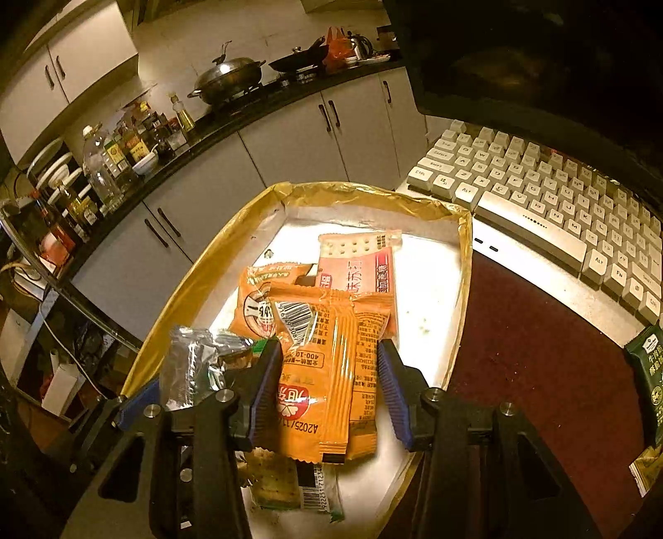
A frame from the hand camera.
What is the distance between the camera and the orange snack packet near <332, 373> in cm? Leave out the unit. 10.2
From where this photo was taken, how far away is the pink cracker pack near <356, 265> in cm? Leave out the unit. 18.1
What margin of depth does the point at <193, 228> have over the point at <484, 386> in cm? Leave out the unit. 65.0
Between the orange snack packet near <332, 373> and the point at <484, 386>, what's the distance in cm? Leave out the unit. 9.9
